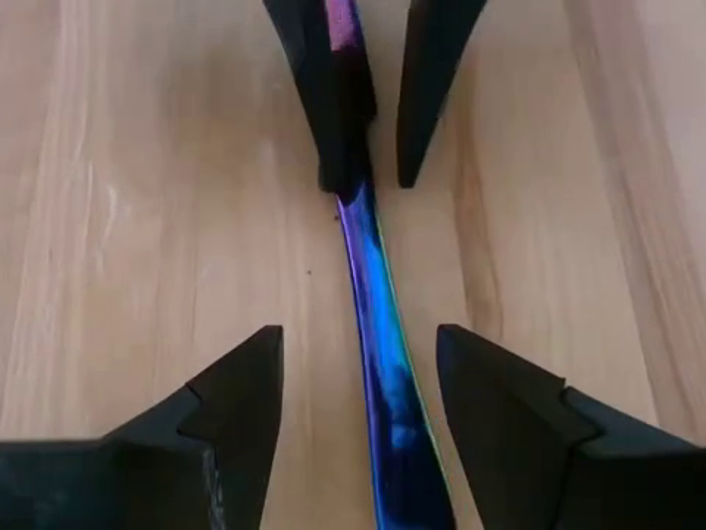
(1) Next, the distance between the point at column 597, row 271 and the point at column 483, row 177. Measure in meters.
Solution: 0.04 m.
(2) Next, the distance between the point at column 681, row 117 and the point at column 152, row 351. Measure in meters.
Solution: 0.18 m.
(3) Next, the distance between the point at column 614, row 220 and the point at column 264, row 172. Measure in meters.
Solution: 0.11 m.
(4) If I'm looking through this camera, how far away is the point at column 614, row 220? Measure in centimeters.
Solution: 15 cm.
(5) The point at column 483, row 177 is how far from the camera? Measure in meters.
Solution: 0.15 m.
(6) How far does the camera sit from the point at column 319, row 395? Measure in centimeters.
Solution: 13 cm.
